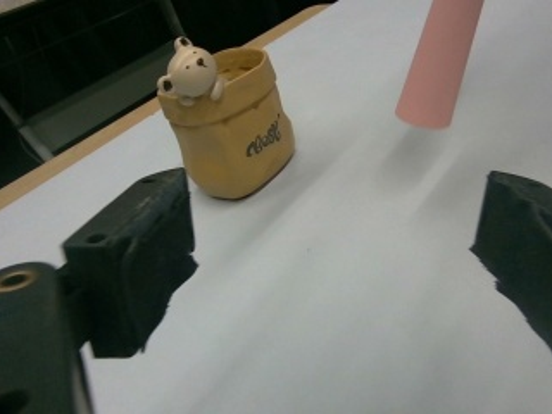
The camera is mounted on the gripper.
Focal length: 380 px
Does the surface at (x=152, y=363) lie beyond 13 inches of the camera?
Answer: nope
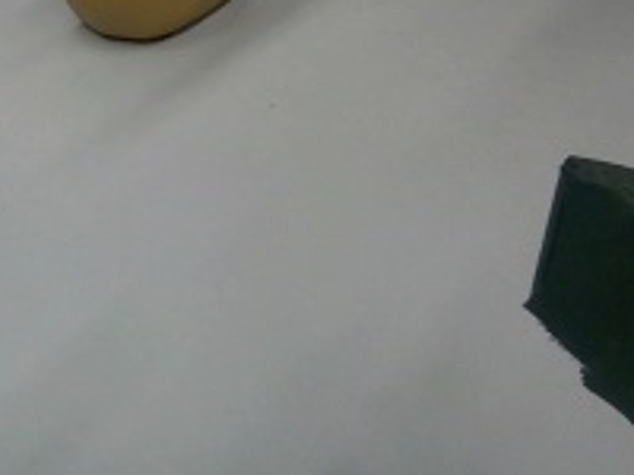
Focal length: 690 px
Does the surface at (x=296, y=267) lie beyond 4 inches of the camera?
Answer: yep
